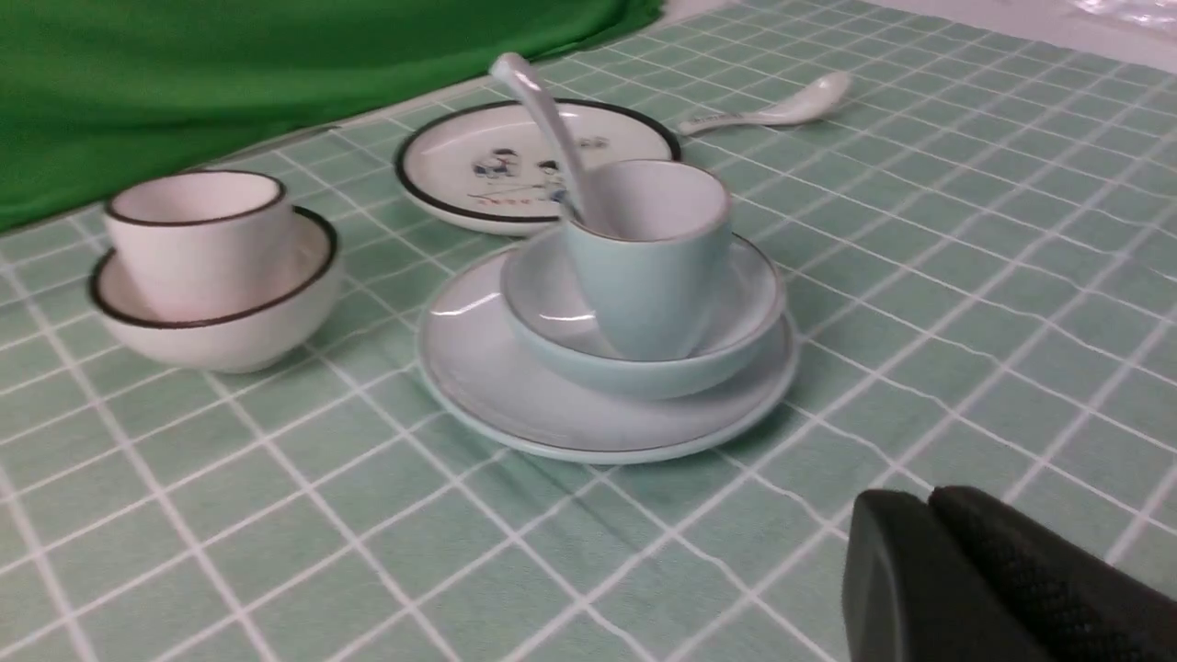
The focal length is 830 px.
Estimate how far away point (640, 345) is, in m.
0.374
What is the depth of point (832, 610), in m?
0.296
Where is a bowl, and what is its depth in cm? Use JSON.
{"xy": [234, 343], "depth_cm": 36.1}
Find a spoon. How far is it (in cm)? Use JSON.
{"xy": [803, 108], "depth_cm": 62.8}
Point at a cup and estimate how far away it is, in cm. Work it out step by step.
Location: (647, 263)
Edges: (571, 260), (725, 260)
Size in pixels = 725 - 571 = 154 px
Physical size ≈ 6.5 cm
Distance = focal length × physical size / size in pixels = 830 × 6.5 / 154 = 35.0 cm
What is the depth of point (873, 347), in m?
0.417
